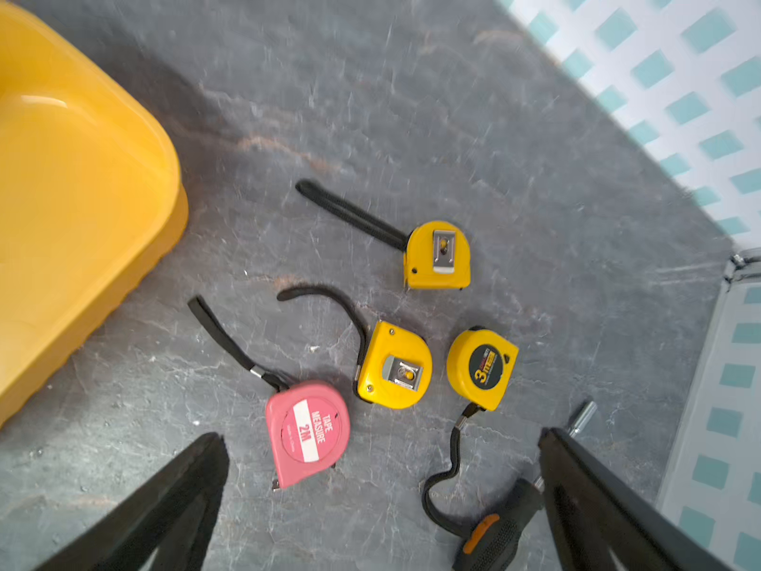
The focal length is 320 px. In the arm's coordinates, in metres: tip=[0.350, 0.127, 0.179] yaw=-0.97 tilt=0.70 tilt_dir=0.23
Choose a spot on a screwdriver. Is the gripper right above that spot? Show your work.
Screwdriver: pixel (489, 550)
Where the gripper would land: (322, 387)
Error right in the image ≈ 0.137 m
Error up in the image ≈ -0.120 m
Image right, in the arm's axes = (cos(yaw), sin(yaw)) = (cos(-0.97), sin(-0.97)) = (0.565, -0.825)
Image up, in the arm's axes = (-sin(yaw), cos(yaw)) = (0.825, 0.565)
Move = error right × image right + error up × image up = 0.137 × (0.565, -0.825) + (-0.120) × (0.825, 0.565) = (-0.022, -0.181) m
New position = tip + move = (0.350, 0.127) + (-0.022, -0.181) = (0.328, -0.054) m
Distance to move = √((-0.022)² + (-0.181)²) = 0.182 m
Lined up (within 0.02 m)? 0.182 ≥ 0.02, so no
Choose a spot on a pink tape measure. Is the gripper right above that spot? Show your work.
Pink tape measure: pixel (308, 423)
Where the gripper would land: (322, 387)
Error right in the image ≈ -0.009 m
Error up in the image ≈ -0.024 m
Image right, in the arm's axes = (cos(yaw), sin(yaw)) = (cos(-0.97), sin(-0.97)) = (0.565, -0.825)
Image up, in the arm's axes = (-sin(yaw), cos(yaw)) = (0.825, 0.565)
Move = error right × image right + error up × image up = -0.009 × (0.565, -0.825) + (-0.024) × (0.825, 0.565) = (-0.025, -0.006) m
New position = tip + move = (0.350, 0.127) + (-0.025, -0.006) = (0.325, 0.121) m
Distance to move = √((-0.025)² + (-0.006)²) = 0.026 m
Lined up (within 0.02 m)? 0.026 ≥ 0.02, so no
